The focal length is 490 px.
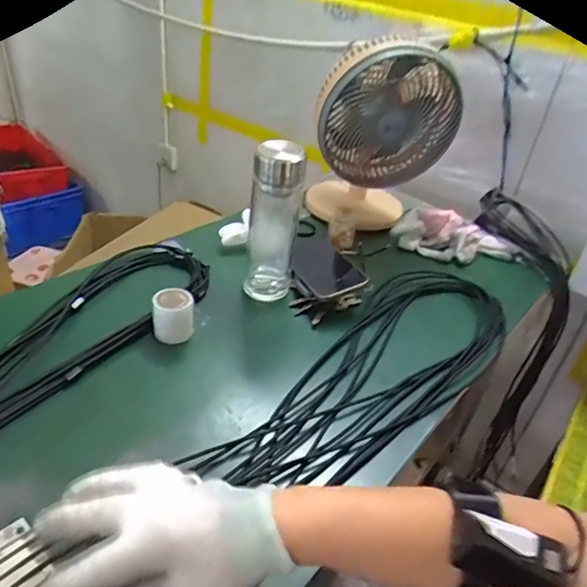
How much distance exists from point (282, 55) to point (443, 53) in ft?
1.411

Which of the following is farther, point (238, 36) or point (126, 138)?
point (126, 138)

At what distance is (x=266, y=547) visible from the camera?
0.972ft

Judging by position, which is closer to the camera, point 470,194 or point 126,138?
point 470,194

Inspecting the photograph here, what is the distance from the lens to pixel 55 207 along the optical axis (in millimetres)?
2118

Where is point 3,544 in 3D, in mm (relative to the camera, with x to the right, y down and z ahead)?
(-219, 189, 368)

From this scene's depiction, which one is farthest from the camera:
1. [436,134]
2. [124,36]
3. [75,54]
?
[75,54]

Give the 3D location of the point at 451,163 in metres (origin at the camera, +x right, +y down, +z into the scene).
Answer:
(0.359, -0.294, 1.105)

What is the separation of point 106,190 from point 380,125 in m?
1.577

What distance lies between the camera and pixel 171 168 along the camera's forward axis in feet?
5.750

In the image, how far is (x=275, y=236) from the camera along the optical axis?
2.229 ft

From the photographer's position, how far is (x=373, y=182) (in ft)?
2.914

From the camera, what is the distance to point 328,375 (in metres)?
0.582

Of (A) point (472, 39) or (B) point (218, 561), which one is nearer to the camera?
(B) point (218, 561)

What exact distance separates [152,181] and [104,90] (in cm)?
37.4

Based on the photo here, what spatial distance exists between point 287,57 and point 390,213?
54.8cm

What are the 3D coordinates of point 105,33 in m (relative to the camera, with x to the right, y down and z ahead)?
(-0.655, -0.903, 1.698)

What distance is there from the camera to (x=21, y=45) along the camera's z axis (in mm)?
2051

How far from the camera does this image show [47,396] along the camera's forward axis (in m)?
0.503

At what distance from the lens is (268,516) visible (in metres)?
0.302

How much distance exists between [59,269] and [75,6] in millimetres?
924

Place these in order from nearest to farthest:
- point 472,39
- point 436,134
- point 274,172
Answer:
point 274,172, point 436,134, point 472,39

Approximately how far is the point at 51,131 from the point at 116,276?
1800 millimetres
